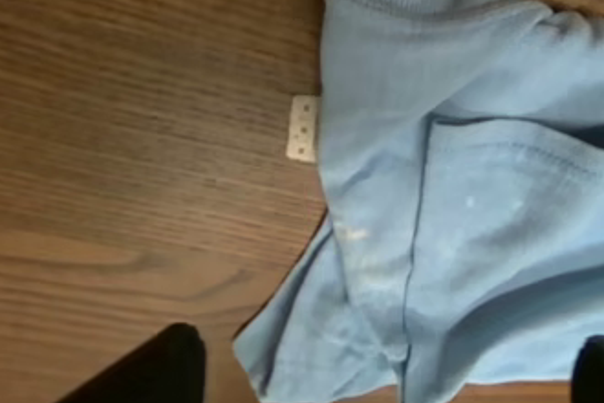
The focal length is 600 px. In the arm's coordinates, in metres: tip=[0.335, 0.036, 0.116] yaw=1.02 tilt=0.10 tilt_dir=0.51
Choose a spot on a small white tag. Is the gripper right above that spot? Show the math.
Small white tag: pixel (304, 107)
Spot straight below the gripper: (360, 78)
Offset right in the picture ≈ -0.019 m
Offset up in the picture ≈ -0.014 m
Picture right, in the arm's axes = (cos(yaw), sin(yaw)) = (cos(1.02), sin(1.02)) = (0.523, 0.852)
Picture up, in the arm's axes = (-sin(yaw), cos(yaw)) = (-0.852, 0.523)
Move = offset right · picture right + offset up · picture up = -0.019 · (0.523, 0.852) + (-0.014) · (-0.852, 0.523) = (0.002, -0.024) m
Goal = tip + move = (0.335, 0.036) + (0.002, -0.024) = (0.337, 0.012) m
Length of the move = √(0.002² + (-0.024)²) = 0.024 m
Lined up (within 0.02 m)? 0.024 ≥ 0.02, so no
